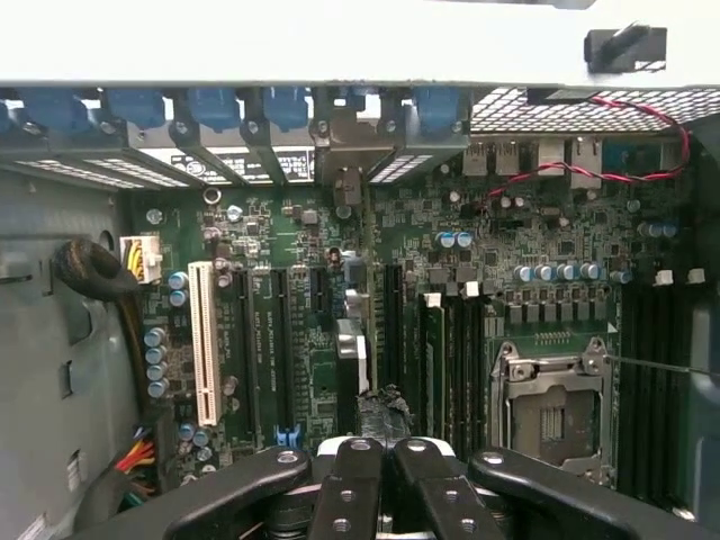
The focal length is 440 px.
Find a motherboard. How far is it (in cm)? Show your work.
Location: (441, 293)
Endpoints: (143, 311), (622, 314)
Size in pixels = √((622 - 143)² + (314 - 311)²) = 479 px
Real size ≈ 27.5 cm
Distance from the camera = focal length · real size / size in pixels = 440 · 27.5 / 479 = 25.3 cm
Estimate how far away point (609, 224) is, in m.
0.26
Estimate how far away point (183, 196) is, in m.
0.23
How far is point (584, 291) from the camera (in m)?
0.26
